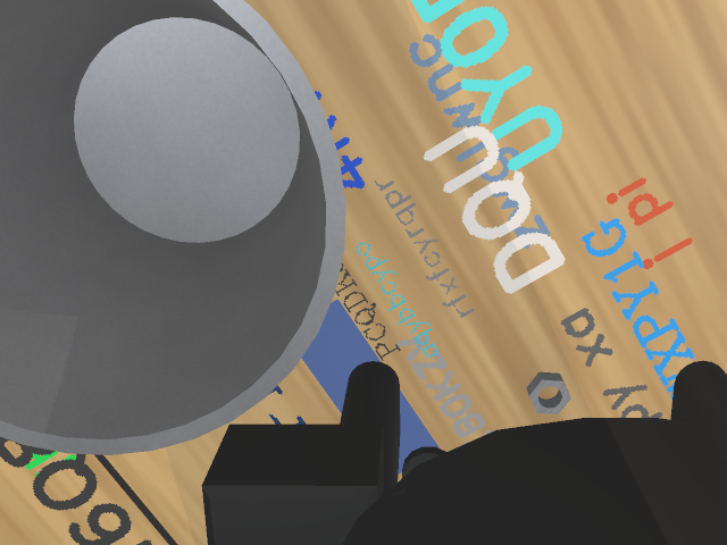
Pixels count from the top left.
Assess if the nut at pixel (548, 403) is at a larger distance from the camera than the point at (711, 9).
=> yes
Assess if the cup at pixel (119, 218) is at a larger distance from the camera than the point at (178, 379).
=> yes
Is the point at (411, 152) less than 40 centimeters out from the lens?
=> yes
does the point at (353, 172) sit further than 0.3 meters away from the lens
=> no
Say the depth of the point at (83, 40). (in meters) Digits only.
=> 0.182
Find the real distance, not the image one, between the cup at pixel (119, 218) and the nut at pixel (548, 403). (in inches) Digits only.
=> 4.7
